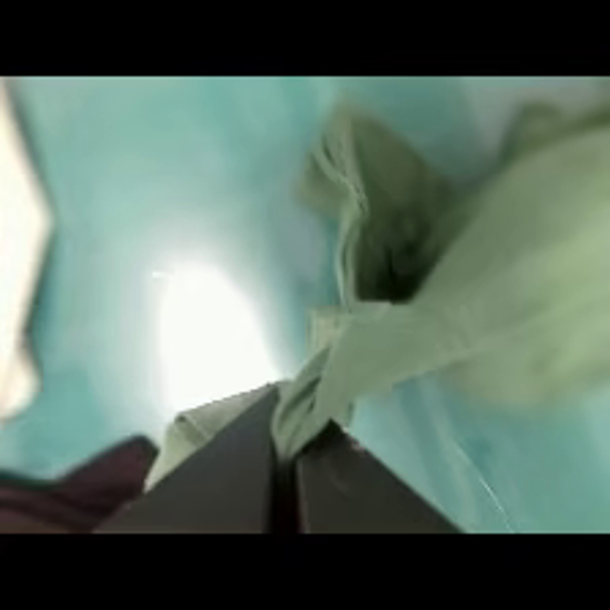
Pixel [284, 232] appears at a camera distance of 20 inches.
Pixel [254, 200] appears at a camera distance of 20 inches.
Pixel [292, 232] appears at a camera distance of 20 inches.
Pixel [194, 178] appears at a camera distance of 20 inches.
